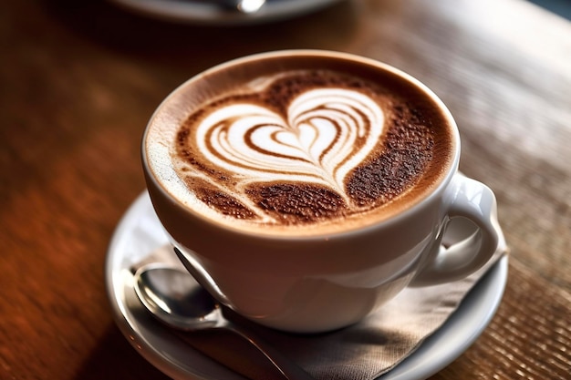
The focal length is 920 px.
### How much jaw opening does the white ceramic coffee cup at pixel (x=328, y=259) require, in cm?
10.6 cm

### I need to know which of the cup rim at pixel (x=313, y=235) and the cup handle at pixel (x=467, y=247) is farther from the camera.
the cup handle

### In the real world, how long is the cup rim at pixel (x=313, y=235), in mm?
105 mm

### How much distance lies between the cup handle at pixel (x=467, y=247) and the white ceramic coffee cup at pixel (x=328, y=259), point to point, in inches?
2.6 in

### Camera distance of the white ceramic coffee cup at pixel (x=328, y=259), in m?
0.289 m

